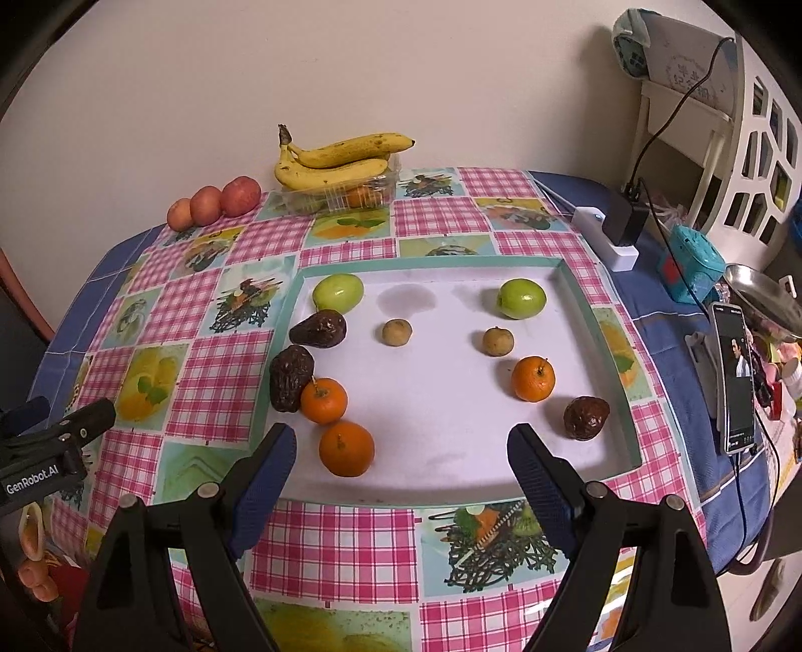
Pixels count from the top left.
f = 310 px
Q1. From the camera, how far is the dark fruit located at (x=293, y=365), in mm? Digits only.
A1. 240

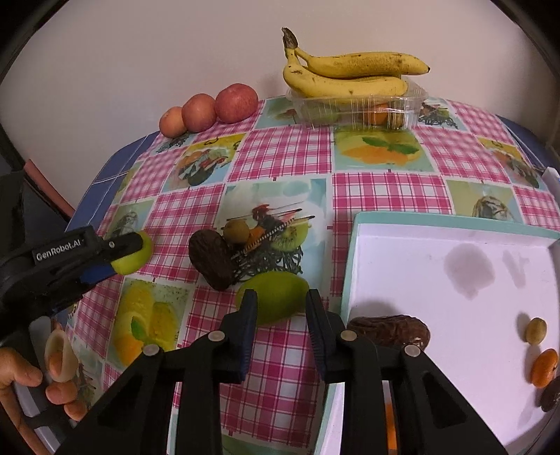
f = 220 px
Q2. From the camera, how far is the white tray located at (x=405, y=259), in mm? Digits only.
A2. 152

